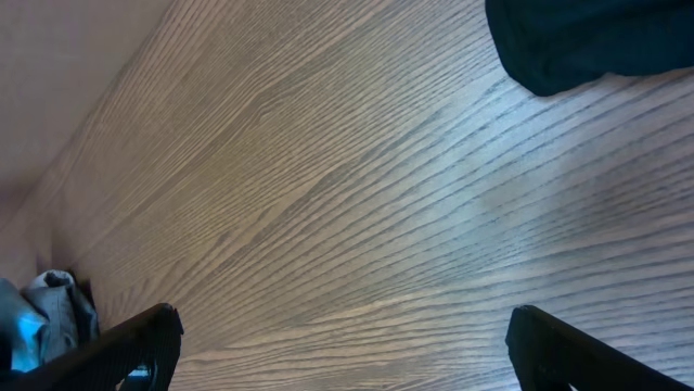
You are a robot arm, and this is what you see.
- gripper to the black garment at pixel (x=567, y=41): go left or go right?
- right
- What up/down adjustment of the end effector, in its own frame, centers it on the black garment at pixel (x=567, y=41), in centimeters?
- 6.8 cm up
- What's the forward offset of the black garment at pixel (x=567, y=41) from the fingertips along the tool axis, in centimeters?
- 13.5 cm
